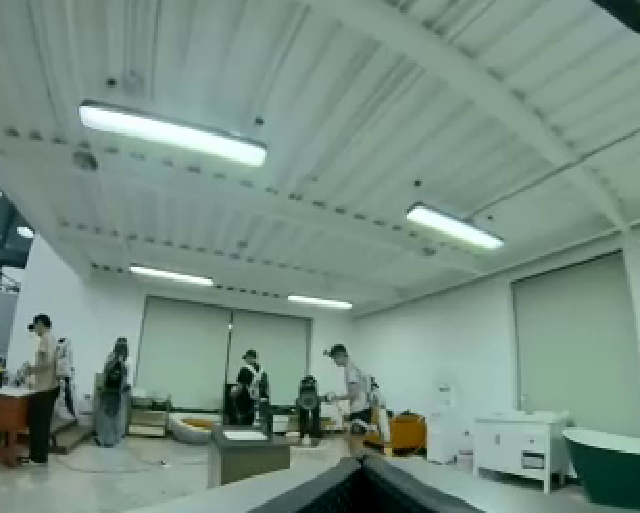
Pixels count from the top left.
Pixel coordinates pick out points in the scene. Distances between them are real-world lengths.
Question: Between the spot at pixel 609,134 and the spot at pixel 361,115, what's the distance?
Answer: 185.6 centimetres

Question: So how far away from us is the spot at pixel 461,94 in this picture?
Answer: 179.7 centimetres

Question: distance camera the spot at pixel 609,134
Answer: 175.3 centimetres

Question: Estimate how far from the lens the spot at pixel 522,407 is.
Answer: 314.3 centimetres

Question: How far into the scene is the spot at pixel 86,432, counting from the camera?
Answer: 366.9 centimetres

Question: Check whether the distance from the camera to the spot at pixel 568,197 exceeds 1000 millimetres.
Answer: Yes

